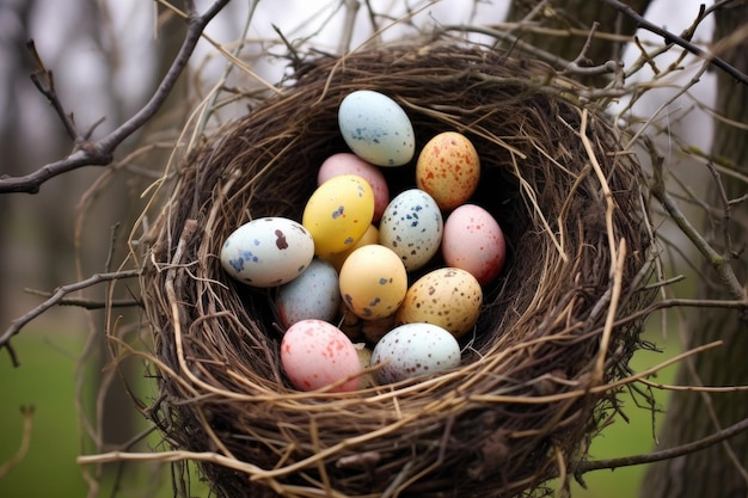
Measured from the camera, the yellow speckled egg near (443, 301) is 384 mm away.
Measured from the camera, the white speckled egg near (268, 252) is 376 mm away.
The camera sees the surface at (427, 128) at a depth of 430 mm.
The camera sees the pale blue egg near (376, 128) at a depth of 403 mm.
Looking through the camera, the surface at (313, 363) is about 351 mm away.
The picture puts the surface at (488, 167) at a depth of 425 mm.
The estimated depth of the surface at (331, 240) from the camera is 400 mm.
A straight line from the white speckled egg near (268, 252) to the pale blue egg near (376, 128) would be 69 mm long.
